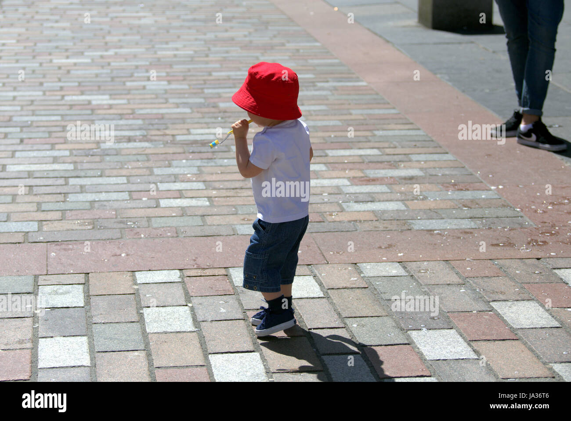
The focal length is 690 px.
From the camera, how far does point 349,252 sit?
4137 millimetres

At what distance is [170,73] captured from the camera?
8211 millimetres

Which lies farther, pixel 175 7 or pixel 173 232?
pixel 175 7

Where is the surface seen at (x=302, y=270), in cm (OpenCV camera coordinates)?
(10, 34, 390)

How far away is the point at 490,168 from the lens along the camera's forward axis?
5543 millimetres

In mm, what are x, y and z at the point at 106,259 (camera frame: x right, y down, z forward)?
(-1023, 279, 3951)

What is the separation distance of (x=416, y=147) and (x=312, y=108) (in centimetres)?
143

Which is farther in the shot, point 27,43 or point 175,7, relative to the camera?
point 175,7

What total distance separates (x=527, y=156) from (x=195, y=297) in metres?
3.47

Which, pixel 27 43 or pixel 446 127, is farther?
pixel 27 43

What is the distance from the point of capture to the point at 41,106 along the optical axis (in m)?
6.89

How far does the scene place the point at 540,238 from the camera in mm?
4332

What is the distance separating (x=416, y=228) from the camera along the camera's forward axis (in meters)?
4.49

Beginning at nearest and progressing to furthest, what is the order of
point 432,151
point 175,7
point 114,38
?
point 432,151
point 114,38
point 175,7

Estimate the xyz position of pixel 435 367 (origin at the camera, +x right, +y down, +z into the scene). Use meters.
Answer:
(0.65, 0.68, 3.00)

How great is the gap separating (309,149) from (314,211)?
5.03 feet

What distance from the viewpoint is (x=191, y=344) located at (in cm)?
315

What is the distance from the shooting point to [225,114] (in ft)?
22.3

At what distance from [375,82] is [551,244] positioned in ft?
13.5

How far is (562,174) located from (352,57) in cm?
424

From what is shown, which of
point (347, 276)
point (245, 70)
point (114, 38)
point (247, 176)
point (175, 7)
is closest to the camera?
point (247, 176)

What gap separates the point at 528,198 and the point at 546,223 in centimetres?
45

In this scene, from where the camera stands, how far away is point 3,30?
33.3 ft
